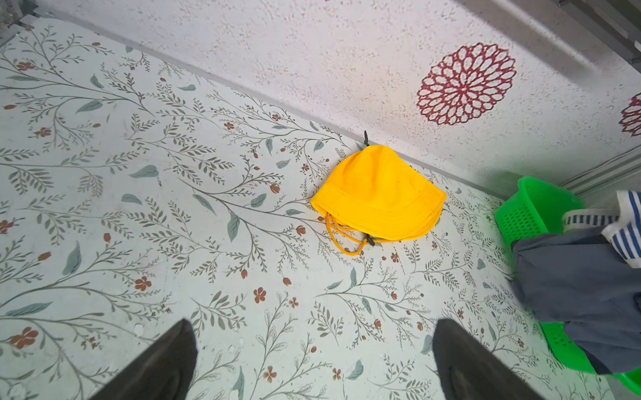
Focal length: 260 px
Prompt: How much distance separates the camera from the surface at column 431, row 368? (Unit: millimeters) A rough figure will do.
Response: It's roughly 376 mm from the lens.

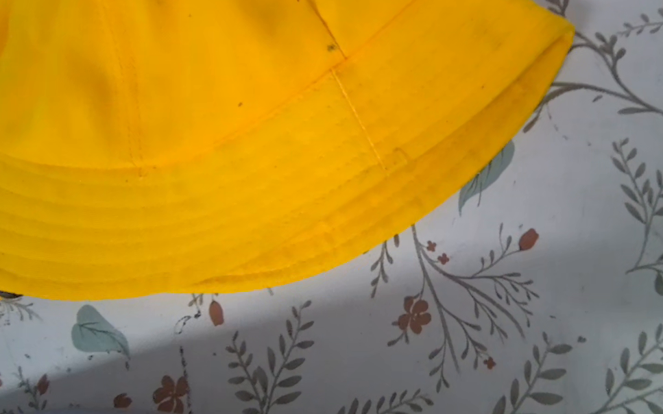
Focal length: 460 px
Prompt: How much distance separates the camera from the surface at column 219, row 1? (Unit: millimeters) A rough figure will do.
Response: It's roughly 198 mm from the lens.

